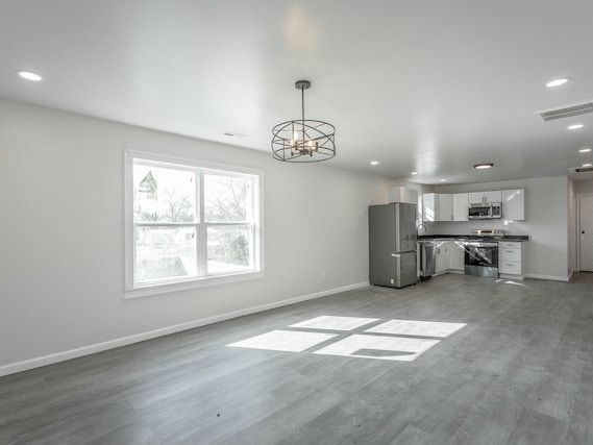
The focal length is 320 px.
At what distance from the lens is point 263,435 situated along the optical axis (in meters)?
2.08

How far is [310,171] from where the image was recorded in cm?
577

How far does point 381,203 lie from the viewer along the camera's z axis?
24.8 ft

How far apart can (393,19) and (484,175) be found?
6.77 meters

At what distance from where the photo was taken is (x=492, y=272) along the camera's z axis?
7938 millimetres

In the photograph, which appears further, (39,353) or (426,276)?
(426,276)

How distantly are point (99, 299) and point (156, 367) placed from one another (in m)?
1.04

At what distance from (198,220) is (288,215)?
1591 millimetres

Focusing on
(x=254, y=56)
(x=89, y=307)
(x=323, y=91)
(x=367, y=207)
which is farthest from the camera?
(x=367, y=207)

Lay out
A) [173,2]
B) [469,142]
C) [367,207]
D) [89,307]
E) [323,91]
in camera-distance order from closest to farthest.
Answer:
[173,2], [323,91], [89,307], [469,142], [367,207]

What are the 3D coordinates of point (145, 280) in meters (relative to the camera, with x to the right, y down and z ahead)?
(-1.83, 0.71, 3.85)

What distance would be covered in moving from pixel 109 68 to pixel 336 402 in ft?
9.94

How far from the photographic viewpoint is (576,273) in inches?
336

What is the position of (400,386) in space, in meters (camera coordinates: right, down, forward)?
(0.88, 1.38, 2.71)

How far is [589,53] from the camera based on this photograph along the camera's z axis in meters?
2.16

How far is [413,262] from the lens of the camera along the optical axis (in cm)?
705

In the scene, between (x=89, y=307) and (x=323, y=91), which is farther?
(x=89, y=307)

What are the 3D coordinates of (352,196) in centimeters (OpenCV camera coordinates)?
(118, -55, 673)

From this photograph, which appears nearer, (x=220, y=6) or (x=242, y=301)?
(x=220, y=6)

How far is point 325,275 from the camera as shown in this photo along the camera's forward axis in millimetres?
6060

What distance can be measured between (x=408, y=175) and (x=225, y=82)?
19.3 feet

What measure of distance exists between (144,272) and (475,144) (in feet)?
15.5

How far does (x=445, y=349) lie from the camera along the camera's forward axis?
3.47 m
